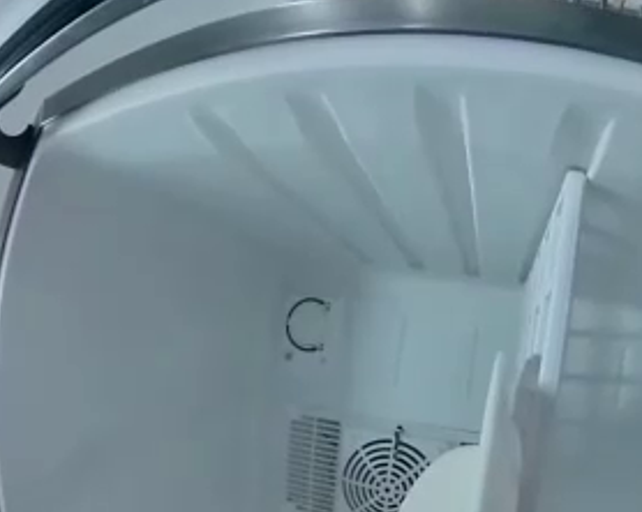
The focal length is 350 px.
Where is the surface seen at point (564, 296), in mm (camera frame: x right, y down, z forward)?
(69, 8, 85)

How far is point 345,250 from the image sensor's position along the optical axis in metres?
0.256

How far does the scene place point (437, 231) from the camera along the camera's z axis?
18.1 cm

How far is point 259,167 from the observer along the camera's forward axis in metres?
0.162

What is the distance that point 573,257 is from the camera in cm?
8.8

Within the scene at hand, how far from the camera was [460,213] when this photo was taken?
0.500 feet

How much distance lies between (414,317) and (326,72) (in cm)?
20.7

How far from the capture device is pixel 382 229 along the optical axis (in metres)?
0.200

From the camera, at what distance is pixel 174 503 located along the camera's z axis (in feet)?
0.752

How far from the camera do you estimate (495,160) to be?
0.356ft

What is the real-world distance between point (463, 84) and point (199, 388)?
0.257 metres

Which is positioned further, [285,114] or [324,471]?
[324,471]

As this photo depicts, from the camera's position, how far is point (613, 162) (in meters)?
0.083

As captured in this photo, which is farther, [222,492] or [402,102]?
[222,492]

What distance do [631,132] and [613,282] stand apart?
143 millimetres

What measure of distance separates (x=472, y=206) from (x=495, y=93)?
0.065 meters

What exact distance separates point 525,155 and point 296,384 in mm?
261

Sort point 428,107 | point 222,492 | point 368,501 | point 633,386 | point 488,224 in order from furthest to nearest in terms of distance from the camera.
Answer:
point 222,492 → point 368,501 → point 633,386 → point 488,224 → point 428,107

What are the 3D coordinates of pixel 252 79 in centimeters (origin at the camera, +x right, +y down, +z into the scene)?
(-2.3, -5.2, 11.4)

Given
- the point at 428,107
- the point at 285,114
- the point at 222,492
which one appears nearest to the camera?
the point at 428,107

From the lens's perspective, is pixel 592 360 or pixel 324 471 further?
pixel 324 471

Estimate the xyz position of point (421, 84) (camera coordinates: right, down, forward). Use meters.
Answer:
(0.023, -0.047, 0.093)

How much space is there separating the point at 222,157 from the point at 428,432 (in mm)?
222
